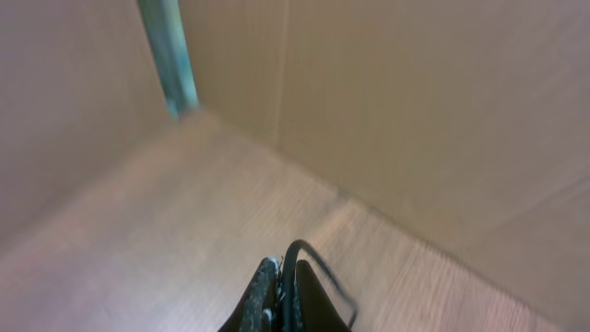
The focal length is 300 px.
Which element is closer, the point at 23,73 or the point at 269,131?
the point at 23,73

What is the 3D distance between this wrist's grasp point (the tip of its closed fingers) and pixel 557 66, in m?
0.311

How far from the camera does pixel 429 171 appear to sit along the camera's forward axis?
427 mm

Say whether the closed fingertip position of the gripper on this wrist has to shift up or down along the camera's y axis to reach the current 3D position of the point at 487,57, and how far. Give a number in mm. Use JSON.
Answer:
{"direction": "up", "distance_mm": 139}

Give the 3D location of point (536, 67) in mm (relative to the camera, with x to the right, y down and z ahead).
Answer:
(222, -88, 270)

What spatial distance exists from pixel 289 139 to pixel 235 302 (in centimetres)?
29.5

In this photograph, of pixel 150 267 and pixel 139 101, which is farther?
pixel 139 101

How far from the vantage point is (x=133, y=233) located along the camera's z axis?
0.509 meters

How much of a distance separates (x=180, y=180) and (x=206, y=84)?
20.2 centimetres

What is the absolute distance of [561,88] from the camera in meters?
0.269

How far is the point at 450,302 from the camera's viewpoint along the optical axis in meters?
0.484

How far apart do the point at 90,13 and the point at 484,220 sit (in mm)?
620

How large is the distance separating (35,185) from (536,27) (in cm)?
65.1

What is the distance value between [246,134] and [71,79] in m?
0.318

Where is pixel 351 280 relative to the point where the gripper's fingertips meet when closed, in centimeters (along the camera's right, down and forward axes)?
(9.8, 15.7, 39.9)

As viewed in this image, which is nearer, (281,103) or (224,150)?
(281,103)

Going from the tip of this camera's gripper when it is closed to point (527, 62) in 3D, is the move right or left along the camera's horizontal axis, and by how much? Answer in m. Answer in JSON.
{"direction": "right", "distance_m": 0.216}

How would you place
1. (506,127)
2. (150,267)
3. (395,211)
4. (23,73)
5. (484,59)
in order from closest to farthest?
(484,59), (506,127), (23,73), (150,267), (395,211)

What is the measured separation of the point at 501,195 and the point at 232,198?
0.424 meters

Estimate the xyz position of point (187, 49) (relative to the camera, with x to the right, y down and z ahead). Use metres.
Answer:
(-0.200, -0.220, 0.569)

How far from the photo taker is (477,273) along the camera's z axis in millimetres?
511

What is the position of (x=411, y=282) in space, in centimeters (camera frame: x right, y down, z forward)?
(20.0, 19.8, 49.9)

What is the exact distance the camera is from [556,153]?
310mm

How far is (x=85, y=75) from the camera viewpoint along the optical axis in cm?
43.6

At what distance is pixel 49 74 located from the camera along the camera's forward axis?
1.296 feet

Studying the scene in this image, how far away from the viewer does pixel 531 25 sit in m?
0.252

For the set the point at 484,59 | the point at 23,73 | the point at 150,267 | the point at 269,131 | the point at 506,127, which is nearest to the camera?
the point at 484,59
